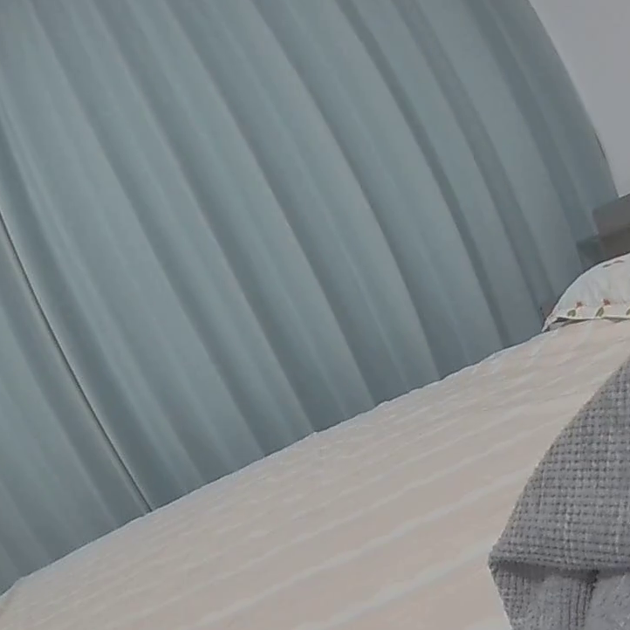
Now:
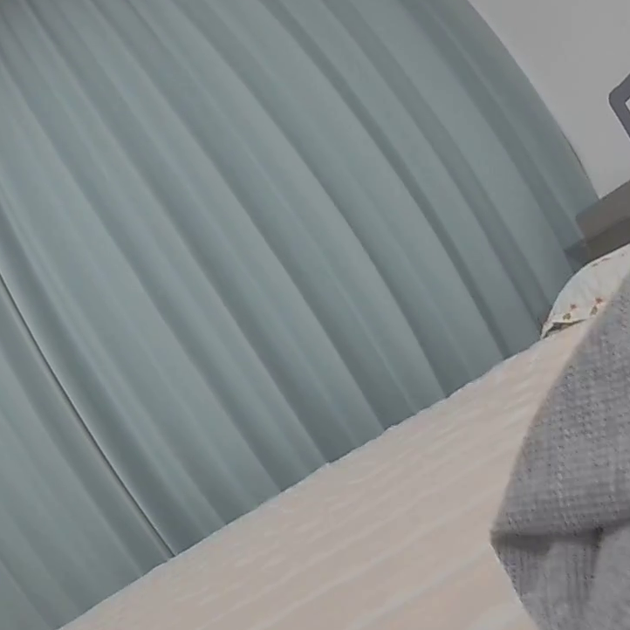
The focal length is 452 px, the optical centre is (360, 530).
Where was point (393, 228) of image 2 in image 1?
[406, 199]
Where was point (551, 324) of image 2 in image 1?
[555, 318]
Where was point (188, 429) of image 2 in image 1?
[176, 383]
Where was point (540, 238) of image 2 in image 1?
[554, 227]
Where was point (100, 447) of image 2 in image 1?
[85, 393]
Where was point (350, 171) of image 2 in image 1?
[369, 136]
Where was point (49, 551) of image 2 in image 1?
[24, 496]
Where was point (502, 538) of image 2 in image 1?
[500, 563]
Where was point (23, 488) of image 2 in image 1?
[2, 429]
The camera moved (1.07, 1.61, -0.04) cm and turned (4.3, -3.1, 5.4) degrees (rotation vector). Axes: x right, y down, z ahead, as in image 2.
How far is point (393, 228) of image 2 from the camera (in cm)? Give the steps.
In image 1: (406, 199)
Lens distortion: too large to triangulate
Depth ≈ 110.1 cm
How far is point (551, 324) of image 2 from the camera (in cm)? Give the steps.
In image 1: (555, 318)
Lens distortion: too large to triangulate
Depth ≈ 86.1 cm
